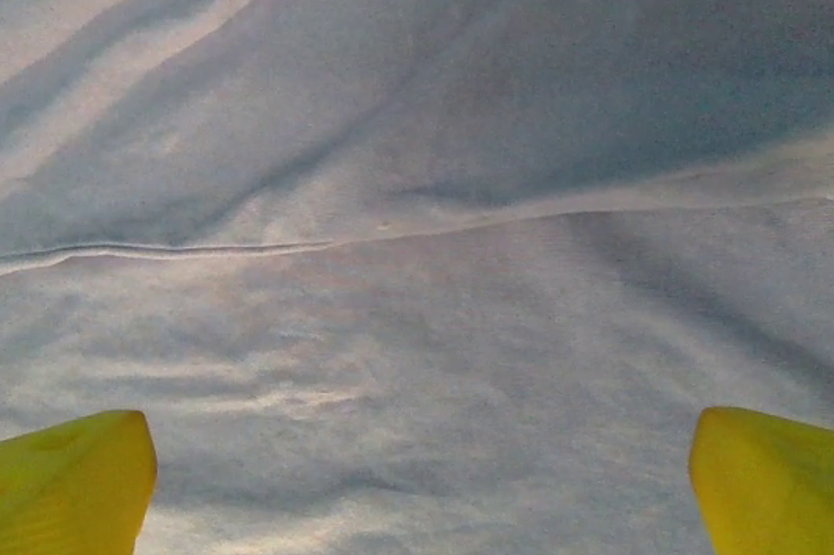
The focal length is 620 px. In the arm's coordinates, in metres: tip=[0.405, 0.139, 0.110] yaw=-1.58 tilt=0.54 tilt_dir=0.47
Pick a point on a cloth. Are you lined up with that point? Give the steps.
Cloth: pixel (480, 126)
Spot straight below the gripper: (507, 331)
Gap right in the picture ≈ -0.007 m
Gap up in the picture ≈ 0.062 m
Picture right, in the arm's axes = (cos(yaw), sin(yaw)) = (cos(-1.58), sin(-1.58)) = (-0.009, -1.000)
Picture up, in the arm's axes = (-sin(yaw), cos(yaw)) = (1.000, -0.009)
Move = gap right × picture right + gap up × picture up = -0.007 × (-0.009, -1.000) + 0.062 × (1.000, -0.009) = (0.062, 0.006) m
New position = tip + move = (0.405, 0.139) + (0.062, 0.006) = (0.467, 0.145) m
Distance to move = √(0.062² + 0.006²) = 0.062 m
Lined up (within 0.02 m)? 0.062 ≥ 0.02, so no
